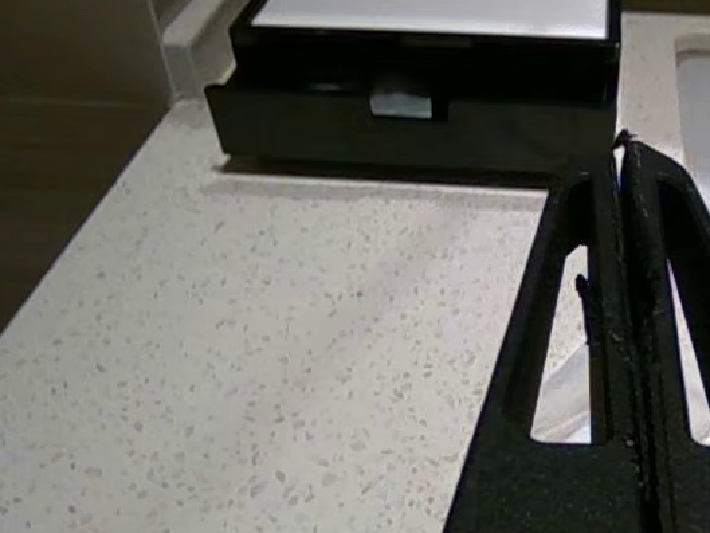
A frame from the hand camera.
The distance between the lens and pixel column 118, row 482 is 14.5 in.
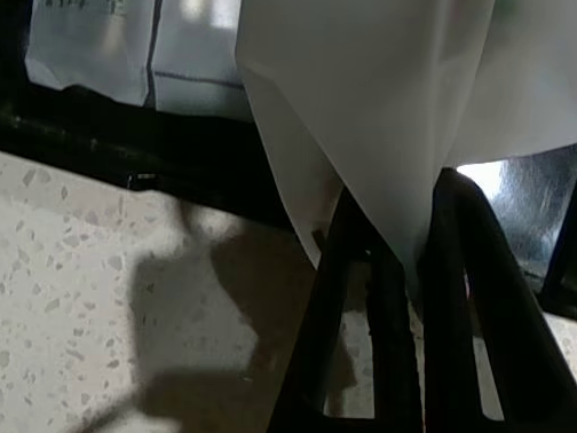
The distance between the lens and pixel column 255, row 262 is 9.5 in.
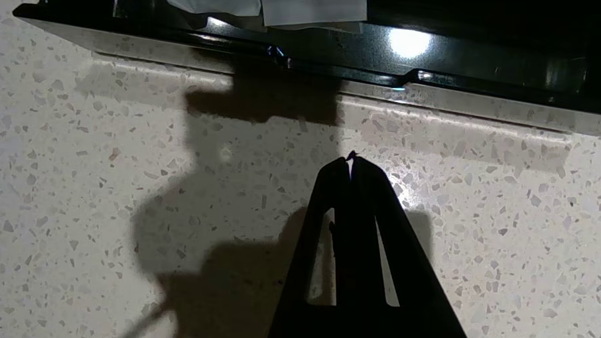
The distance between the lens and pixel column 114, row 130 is 7.9 in.
